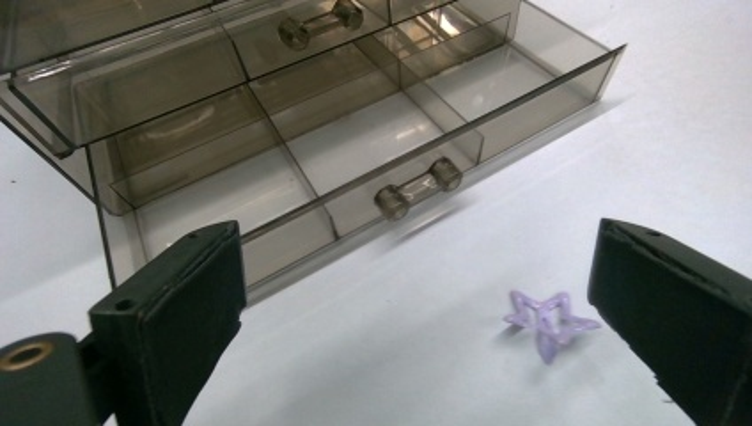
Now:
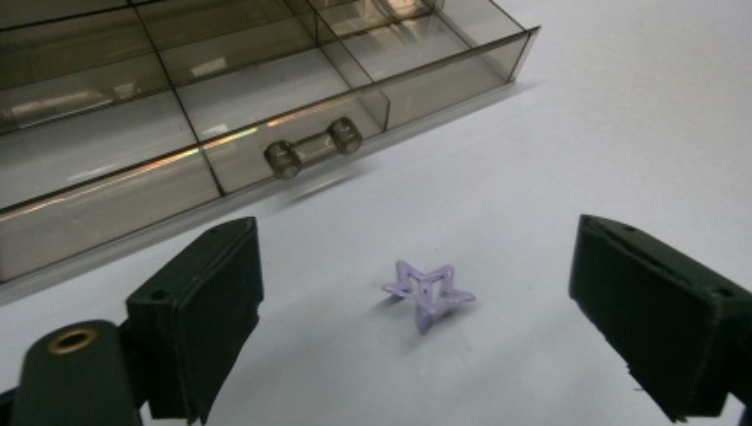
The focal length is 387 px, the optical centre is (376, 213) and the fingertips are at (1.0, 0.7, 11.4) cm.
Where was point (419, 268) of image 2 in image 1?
[534, 296]
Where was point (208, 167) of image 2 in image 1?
[326, 216]
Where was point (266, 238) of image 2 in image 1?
[383, 277]
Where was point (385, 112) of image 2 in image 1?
[479, 147]
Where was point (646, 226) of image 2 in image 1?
out of view
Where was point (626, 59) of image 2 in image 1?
[721, 60]
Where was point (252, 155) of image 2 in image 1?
[362, 200]
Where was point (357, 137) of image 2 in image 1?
[458, 175]
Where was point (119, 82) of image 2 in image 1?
[237, 146]
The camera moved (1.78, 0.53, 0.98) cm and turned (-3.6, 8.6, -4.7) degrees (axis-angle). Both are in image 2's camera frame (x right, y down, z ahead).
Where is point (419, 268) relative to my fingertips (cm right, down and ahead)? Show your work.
In image 1: (534, 296)
Lens distortion: small
With the camera's turn undone = (534, 296) rotated by (3.6, -8.6, 4.7) degrees = (462, 277)
Parallax in x = 462 − 419 = 43 px
Pixels from centre = 462 − 376 = 86 px
Depth = (focal length × move right − pixels from centre × move ahead) / parallax = (387 × 1.78 − 86 × 0.98) / 43 = (688.86 − 84.28) / 43 = 604.58 / 43 = 14.1 cm
Right of the camera = (x − centre x) × depth / focal length = (419 − 376) × 14.1 / 387 = 1.6 cm
Down from the camera = (y − centre y) × depth / focal length = (268 − 213) × 14.1 / 387 = 2.0 cm
Offset = (right, down, depth) − fingertips = (1.6, 2.0, 14.1) − (1.0, 0.7, 11.4) = (0.6, 1.3, 2.7) cm
Between the fingers? no
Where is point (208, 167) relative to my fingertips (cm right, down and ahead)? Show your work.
In image 1: (326, 216)
Lens distortion: small
With the camera's turn undone = (326, 216) rotated by (3.6, -8.6, 4.7) degrees = (266, 185)
Parallax in x = 266 − 208 = 58 px
Pixels from centre = 266 − 376 = -110 px
Depth = (focal length × move right − pixels from centre × move ahead) / parallax = (387 × 1.78 − (-110) × 0.98) / 58 = (688.86 − (-107.8)) / 58 = 796.66 / 58 = 13.7 cm
Right of the camera = (x − centre x) × depth / focal length = (208 − 376) × 13.7 / 387 = -5.9 cm
Down from the camera = (y − centre y) × depth / focal length = (167 − 213) × 13.7 / 387 = -1.6 cm
Offset = (right, down, depth) − fingertips = (-5.9, -1.6, 13.7) − (1.0, 0.7, 11.4) = (-6.9, -2.3, 2.3) cm
Between the fingers? no
